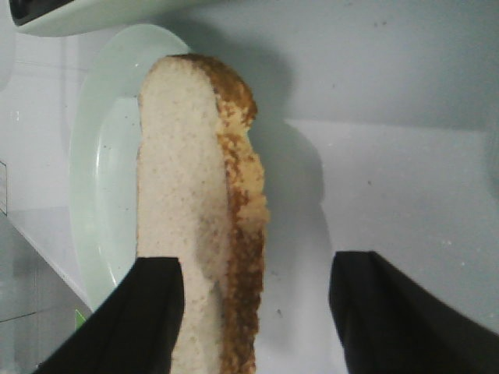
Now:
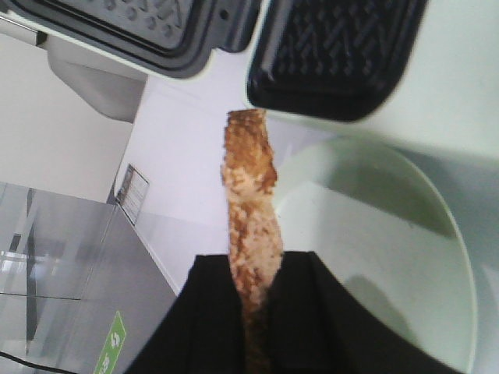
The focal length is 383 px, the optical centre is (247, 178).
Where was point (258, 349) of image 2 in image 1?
moved
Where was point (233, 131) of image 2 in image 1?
moved
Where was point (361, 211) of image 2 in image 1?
hidden
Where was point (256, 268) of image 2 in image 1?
moved
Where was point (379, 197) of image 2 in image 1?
hidden
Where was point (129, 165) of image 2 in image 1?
out of view
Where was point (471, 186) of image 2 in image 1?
[245, 40]
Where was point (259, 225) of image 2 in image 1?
moved
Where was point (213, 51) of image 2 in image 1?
out of view
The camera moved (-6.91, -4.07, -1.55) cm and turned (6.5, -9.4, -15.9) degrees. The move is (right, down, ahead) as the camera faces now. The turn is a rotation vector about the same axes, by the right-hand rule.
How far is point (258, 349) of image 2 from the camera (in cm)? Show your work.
Same point in image 1: it moved, so can't triangulate
Depth by eye ~ 9.3 cm
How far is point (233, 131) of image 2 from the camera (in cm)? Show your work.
Same point in image 1: it moved, so can't triangulate
Depth by eye ~ 9.9 cm
